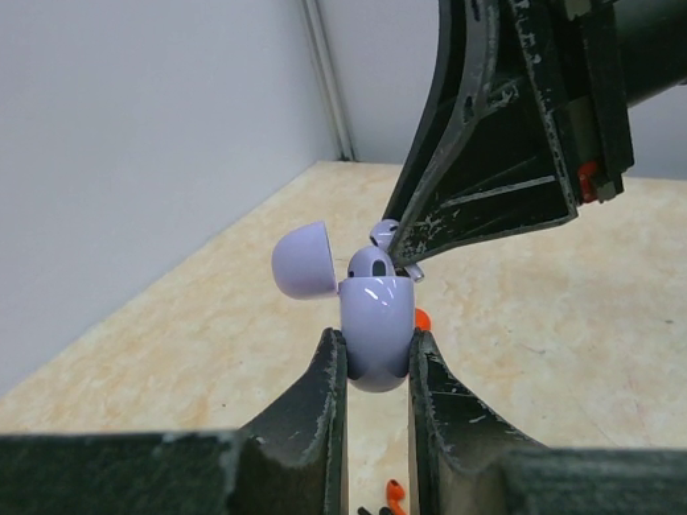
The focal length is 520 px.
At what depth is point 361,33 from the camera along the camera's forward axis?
2.825 ft

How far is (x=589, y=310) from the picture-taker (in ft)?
1.565

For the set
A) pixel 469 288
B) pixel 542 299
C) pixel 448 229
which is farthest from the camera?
pixel 469 288

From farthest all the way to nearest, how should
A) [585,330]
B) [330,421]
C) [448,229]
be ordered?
[585,330]
[448,229]
[330,421]

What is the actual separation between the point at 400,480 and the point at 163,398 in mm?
268

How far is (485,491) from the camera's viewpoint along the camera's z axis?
0.041 meters

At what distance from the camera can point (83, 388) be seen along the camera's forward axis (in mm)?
566

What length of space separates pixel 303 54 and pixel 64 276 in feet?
1.726

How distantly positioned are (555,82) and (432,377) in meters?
0.111

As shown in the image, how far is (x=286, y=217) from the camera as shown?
80.7 cm

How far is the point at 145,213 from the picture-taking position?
710 mm

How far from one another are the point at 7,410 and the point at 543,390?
551 mm

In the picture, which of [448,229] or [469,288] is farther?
[469,288]

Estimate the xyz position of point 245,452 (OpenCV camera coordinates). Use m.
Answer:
(-0.008, 0.015, 0.040)

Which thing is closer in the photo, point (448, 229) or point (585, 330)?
point (448, 229)

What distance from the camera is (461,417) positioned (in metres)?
0.087

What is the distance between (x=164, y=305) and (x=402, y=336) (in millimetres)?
594

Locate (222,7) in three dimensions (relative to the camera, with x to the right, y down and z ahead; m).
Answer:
(-0.171, -0.355, 0.757)

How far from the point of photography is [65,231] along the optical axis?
630 millimetres

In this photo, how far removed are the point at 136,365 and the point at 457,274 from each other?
1.217 feet

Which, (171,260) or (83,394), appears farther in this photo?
(171,260)

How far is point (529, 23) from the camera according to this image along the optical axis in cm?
15.3

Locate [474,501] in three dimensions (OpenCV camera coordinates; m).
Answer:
(0.011, 0.021, 0.043)
